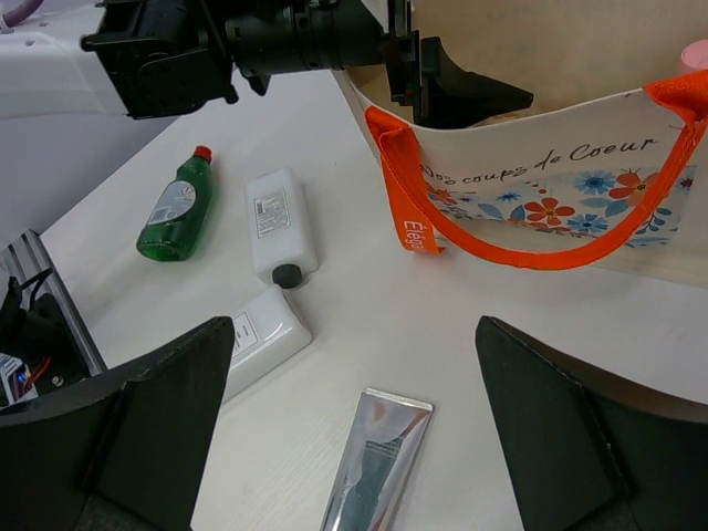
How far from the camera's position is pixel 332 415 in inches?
17.91

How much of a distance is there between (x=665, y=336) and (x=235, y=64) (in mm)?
432

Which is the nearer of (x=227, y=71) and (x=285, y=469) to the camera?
(x=227, y=71)

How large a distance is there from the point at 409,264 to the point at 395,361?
12.0 centimetres

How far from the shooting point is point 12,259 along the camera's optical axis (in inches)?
30.85

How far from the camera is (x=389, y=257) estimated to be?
0.535 metres

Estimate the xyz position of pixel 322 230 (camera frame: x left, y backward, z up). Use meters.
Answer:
(0.049, -0.590, 0.054)

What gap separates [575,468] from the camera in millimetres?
84

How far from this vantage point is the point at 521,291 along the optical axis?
0.461 metres

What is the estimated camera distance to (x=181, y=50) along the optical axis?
270 millimetres

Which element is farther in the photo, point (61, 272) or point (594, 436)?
point (61, 272)

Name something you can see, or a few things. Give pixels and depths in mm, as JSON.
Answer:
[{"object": "green bottle", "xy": [175, 214], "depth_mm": 630}]

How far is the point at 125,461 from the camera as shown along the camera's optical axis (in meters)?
0.082

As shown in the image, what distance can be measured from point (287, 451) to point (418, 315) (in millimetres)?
201

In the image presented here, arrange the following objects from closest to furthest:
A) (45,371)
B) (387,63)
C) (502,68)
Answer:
(387,63) < (502,68) < (45,371)

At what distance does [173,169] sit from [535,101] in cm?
60.6

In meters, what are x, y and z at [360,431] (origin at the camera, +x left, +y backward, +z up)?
(-0.002, -0.436, -0.163)

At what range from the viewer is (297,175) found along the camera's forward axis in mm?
662
